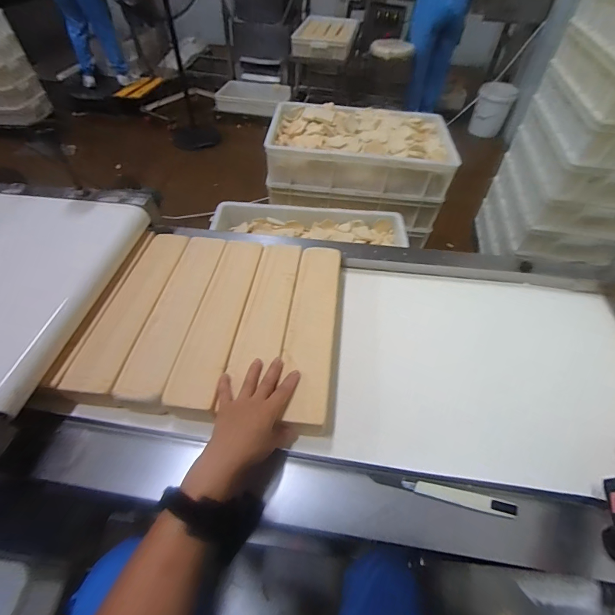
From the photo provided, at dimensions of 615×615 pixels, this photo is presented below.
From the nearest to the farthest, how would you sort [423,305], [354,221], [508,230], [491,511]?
1. [491,511]
2. [423,305]
3. [354,221]
4. [508,230]

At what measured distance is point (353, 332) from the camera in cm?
67.2

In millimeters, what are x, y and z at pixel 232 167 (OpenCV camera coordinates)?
(-564, -1049, 2535)

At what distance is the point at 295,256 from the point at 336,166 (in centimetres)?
59.8

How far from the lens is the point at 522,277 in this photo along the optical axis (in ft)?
2.281

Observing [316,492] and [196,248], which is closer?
[316,492]

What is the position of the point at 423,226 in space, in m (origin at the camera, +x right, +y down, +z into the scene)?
(0.447, -0.315, 1.308)

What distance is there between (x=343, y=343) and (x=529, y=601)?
454 millimetres

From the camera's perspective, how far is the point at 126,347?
52.6 centimetres

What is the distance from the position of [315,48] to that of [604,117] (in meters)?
1.840

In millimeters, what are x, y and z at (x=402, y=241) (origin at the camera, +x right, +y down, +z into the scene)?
(317, -220, 1133)

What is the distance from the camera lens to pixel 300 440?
1.663 feet

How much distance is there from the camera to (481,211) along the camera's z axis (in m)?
2.048

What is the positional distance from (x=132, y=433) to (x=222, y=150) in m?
2.437

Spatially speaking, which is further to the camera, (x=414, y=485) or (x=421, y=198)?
(x=421, y=198)

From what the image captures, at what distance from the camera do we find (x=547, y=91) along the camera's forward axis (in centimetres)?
145.4

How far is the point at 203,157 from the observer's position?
95.25 inches

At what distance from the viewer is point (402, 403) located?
2.134ft

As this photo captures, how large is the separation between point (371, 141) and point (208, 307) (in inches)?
37.21

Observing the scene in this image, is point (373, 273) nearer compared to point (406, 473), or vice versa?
point (406, 473)

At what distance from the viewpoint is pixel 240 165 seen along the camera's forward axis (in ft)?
8.372

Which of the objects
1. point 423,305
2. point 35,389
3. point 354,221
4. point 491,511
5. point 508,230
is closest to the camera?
point 491,511

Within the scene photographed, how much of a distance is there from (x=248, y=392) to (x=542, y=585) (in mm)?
482
